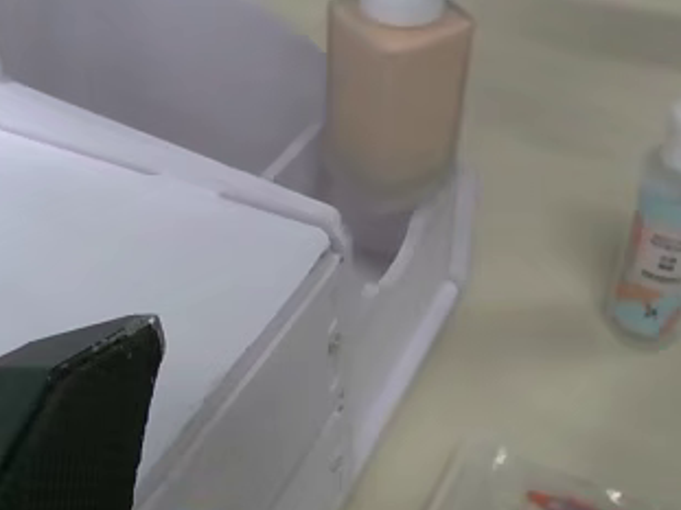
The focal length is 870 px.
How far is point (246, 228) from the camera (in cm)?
21.7
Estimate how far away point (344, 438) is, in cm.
26.6
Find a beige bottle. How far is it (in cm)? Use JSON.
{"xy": [401, 40], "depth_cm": 26.1}
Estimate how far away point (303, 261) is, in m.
0.21
